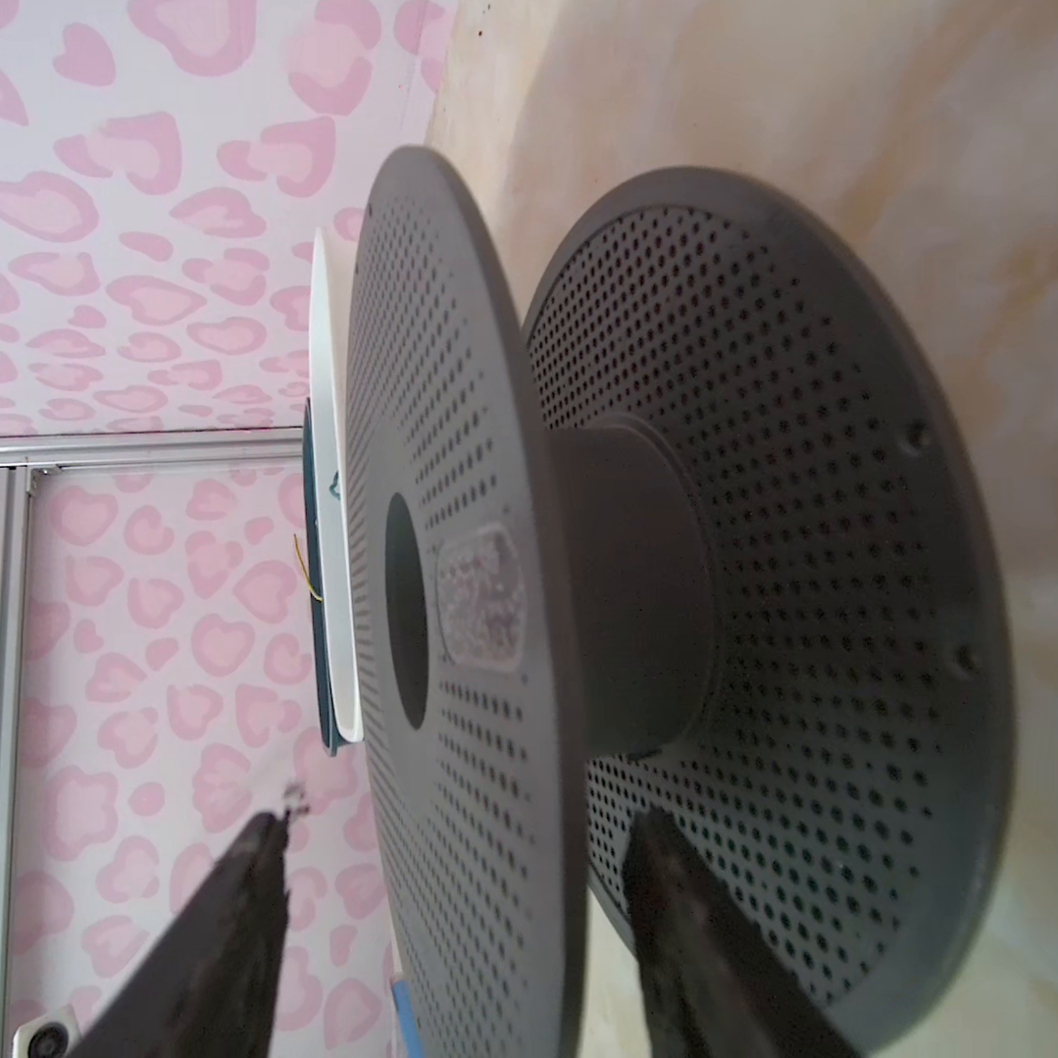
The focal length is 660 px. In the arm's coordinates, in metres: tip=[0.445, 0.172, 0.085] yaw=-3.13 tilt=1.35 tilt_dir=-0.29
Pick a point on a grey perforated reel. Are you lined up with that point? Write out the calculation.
Grey perforated reel: at (755, 594)
Going straight down, the gripper lands at: (489, 841)
Offset right in the image ≈ -0.027 m, ignoring height (the point only appears right of the landing spot because of the viewpoint)
Offset up in the image ≈ 0.021 m
Image right, in the arm's axes = (cos(yaw), sin(yaw)) = (cos(-3.13), sin(-3.13)) = (-1.000, -0.012)
Image up, in the arm's axes = (-sin(yaw), cos(yaw)) = (0.012, -1.000)
Move = offset right × image right + offset up × image up = -0.027 × (-1.000, -0.012) + 0.021 × (0.012, -1.000) = (0.027, -0.021) m
New position = tip + move = (0.445, 0.172) + (0.027, -0.021) = (0.472, 0.151) m
Length of the move = √(0.027² + (-0.021)²) = 0.034 m
Lined up (within 0.02 m)? 0.034 ≥ 0.02, so no
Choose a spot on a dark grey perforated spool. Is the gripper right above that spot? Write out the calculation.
Dark grey perforated spool: at (716, 325)
Going straight down, the gripper lands at: (489, 841)
Offset right in the image ≈ -0.041 m, ignoring height (the point only appears right of the landing spot because of the viewpoint)
Offset up in the image ≈ 0.071 m
Image right, in the arm's axes = (cos(yaw), sin(yaw)) = (cos(-3.13), sin(-3.13)) = (-1.000, -0.012)
Image up, in the arm's axes = (-sin(yaw), cos(yaw)) = (0.012, -1.000)
Move = offset right × image right + offset up × image up = -0.041 × (-1.000, -0.012) + 0.071 × (0.012, -1.000) = (0.042, -0.071) m
New position = tip + move = (0.445, 0.172) + (0.042, -0.071) = (0.487, 0.101) m
Length of the move = √(0.042² + (-0.071)²) = 0.082 m
Lined up (within 0.02 m)? 0.082 ≥ 0.02, so no
